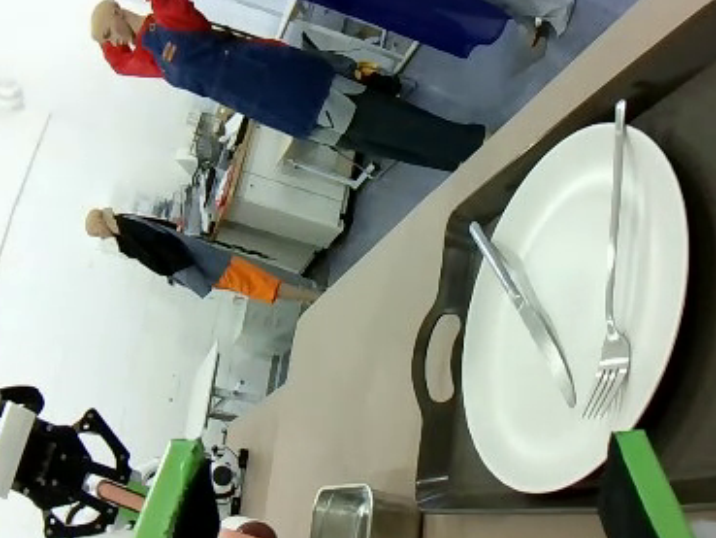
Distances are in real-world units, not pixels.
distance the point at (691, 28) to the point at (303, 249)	437.6 cm
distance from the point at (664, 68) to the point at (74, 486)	57.9 cm
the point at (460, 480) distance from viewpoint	56.3 cm
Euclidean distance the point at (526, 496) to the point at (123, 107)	554.5 cm
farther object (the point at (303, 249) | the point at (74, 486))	the point at (303, 249)
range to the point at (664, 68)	41.2 cm
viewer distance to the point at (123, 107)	541.3 cm
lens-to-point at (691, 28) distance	38.0 cm
